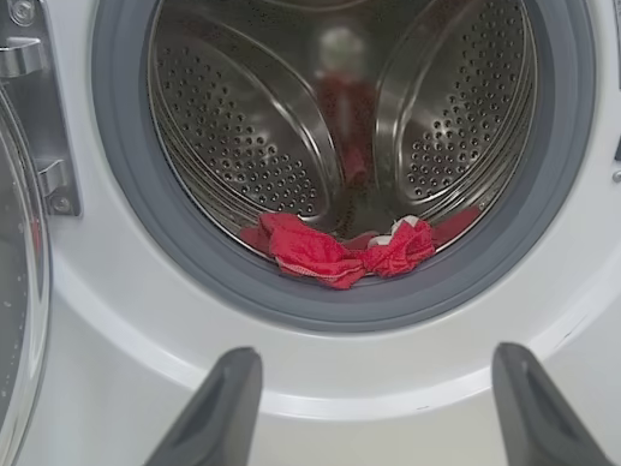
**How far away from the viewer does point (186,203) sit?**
0.473 m, roughly.

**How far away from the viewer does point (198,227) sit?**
0.469 m, roughly.

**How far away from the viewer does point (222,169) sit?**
0.809 m, roughly.

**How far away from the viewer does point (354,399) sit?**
0.504 m, roughly.

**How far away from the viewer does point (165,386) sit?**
0.484 m, roughly.

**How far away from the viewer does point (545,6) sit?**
0.380 m, roughly.

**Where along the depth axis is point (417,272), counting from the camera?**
Its depth is about 0.506 m.

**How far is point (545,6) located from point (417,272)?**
Around 0.227 m.

